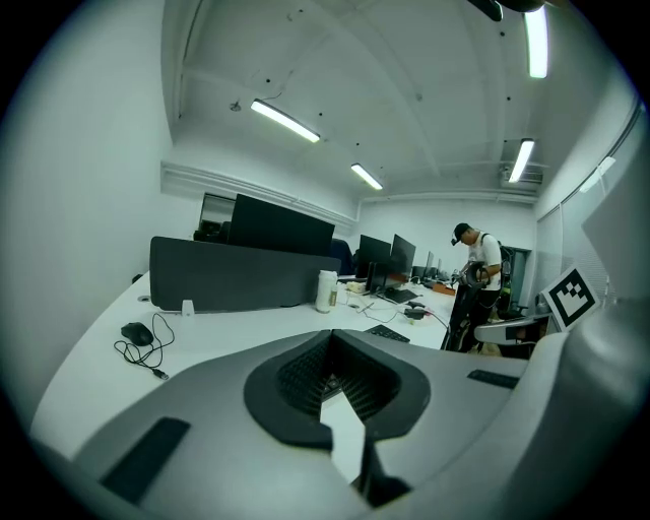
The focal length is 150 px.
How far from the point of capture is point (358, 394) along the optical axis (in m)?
0.080

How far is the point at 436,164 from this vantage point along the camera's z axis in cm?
305.8

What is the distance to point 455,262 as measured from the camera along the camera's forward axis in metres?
3.147

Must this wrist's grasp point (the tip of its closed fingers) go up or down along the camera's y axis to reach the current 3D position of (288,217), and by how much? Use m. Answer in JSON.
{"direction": "up", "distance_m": 0.250}

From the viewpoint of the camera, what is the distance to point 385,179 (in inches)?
170.84

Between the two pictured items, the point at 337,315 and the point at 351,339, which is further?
the point at 337,315

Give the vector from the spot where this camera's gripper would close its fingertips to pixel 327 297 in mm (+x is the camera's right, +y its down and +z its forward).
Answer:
(-7, 134, 574)

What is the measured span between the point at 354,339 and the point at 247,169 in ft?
12.207

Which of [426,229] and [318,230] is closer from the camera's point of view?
[318,230]

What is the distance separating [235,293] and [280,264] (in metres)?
0.213

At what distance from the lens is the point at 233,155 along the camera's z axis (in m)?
2.522

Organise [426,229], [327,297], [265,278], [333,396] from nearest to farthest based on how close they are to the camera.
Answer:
[333,396], [265,278], [327,297], [426,229]

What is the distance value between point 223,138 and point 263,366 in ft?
12.718

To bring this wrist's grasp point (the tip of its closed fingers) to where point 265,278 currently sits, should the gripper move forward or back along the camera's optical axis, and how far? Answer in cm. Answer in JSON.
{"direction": "forward", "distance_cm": 48.1}

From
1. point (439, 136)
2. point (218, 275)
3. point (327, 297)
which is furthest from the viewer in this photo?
point (439, 136)

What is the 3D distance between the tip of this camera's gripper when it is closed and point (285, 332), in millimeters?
444

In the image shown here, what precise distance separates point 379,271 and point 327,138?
3.329 m

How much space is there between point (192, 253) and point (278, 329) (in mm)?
383

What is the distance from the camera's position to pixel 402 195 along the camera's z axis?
429.5cm

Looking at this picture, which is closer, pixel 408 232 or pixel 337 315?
pixel 337 315

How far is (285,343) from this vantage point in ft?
0.275

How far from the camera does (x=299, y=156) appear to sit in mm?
3481

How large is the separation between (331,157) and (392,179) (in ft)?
6.669

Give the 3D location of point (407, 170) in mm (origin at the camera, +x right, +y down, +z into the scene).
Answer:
(2231, -2390, 3652)

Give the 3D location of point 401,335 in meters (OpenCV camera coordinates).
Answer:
(0.292, 0.313, 0.529)

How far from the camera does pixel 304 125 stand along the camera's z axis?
2.063 metres

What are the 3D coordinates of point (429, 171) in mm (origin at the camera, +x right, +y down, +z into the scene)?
(2767, -2316, 3415)
